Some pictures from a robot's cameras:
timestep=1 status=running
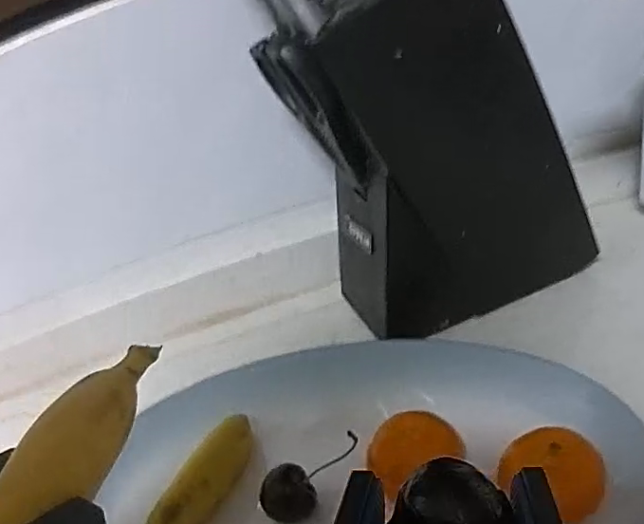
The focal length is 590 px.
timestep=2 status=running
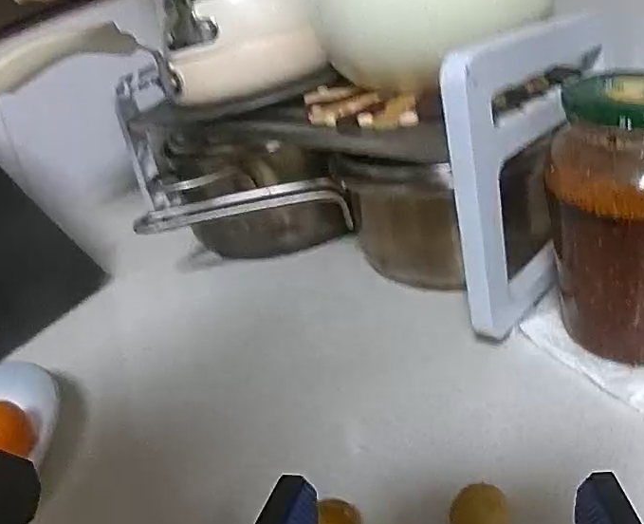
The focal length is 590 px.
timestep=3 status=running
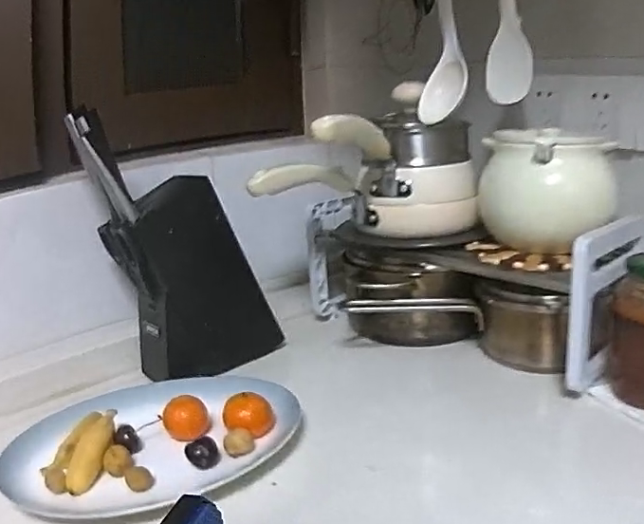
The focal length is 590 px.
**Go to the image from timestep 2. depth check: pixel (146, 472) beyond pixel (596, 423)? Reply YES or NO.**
YES

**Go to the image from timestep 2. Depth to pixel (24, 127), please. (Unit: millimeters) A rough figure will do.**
537 millimeters

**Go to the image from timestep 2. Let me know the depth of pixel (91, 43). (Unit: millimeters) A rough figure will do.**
408 millimeters

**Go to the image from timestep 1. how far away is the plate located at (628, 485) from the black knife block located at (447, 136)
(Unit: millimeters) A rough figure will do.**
203 millimeters

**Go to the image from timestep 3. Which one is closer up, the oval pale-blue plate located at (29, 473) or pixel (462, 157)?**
The oval pale-blue plate located at (29, 473)

